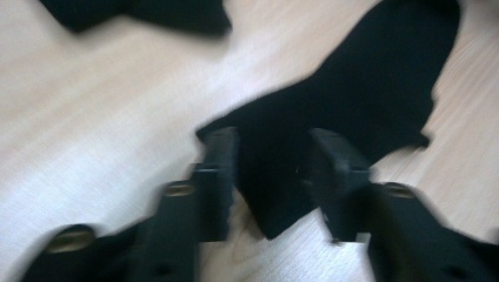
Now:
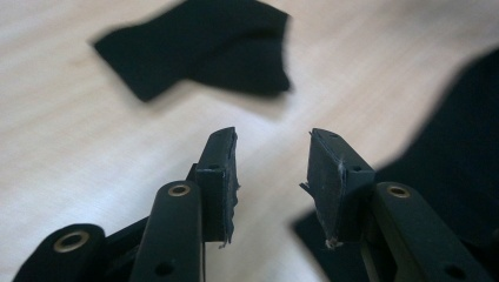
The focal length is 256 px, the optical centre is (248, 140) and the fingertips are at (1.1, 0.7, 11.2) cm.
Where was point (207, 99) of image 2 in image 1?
[144, 36]
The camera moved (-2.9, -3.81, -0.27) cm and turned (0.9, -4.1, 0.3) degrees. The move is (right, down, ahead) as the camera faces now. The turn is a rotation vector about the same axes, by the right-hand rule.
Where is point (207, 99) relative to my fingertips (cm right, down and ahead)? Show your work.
Same point in image 1: (144, 36)
Lens distortion: small
With the camera's turn undone = (144, 36) rotated by (-0.9, 4.1, -0.3) degrees = (165, 44)
Parallax in y = 44 - 99 = -55 px
Pixels from centre = 44 - 140 = -96 px
Depth = (focal length * move down - pixels from centre * move ahead) / parallax = (256 * (-3.81) - (-96) * (-0.27)) / (-55) = (-975.36 - 25.92) / (-55) = -1001.28 / (-55) = 18.2 cm
Right of the camera = (x - centre x) * depth / focal length = (207 - 248) * 18.2 / 256 = -2.9 cm
Down from the camera = (y - centre y) * depth / focal length = (99 - 140) * 18.2 / 256 = -2.9 cm
Offset = (right, down, depth) - fingertips = (-2.9, -2.9, 18.2) - (1.1, 0.7, 11.2) = (-4.0, -3.6, 7.0) cm
Between the fingers? no
